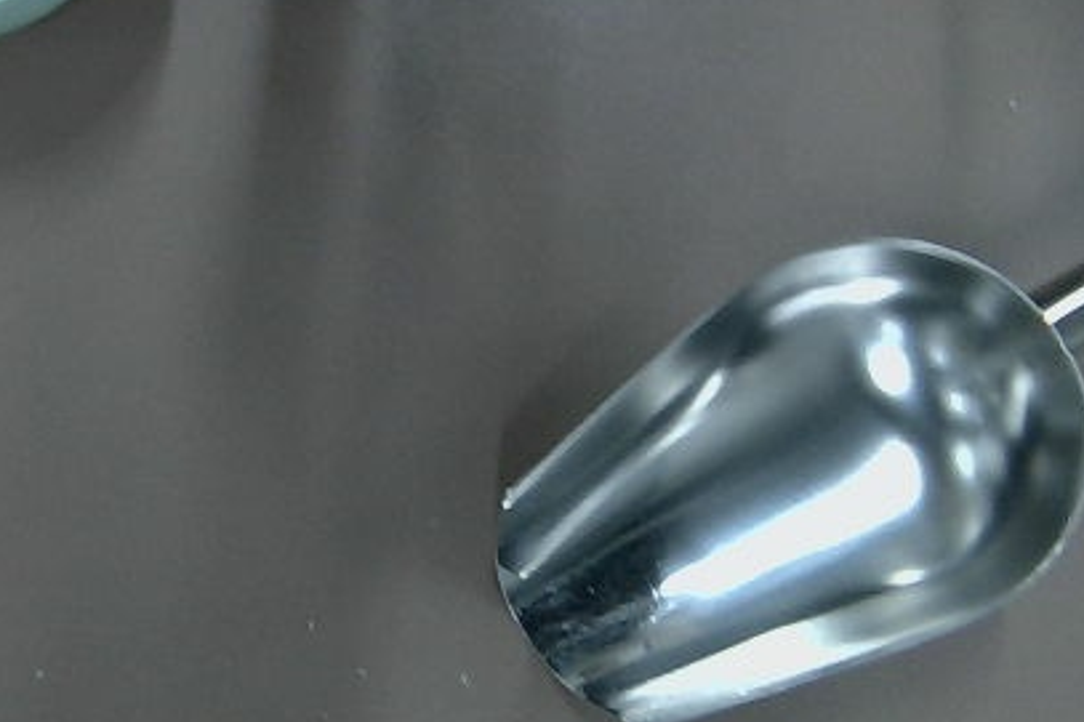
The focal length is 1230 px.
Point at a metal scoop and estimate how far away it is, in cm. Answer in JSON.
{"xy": [845, 464], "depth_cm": 30.9}
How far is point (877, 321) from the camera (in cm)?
30.9
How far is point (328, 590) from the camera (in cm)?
33.4
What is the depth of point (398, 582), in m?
0.334
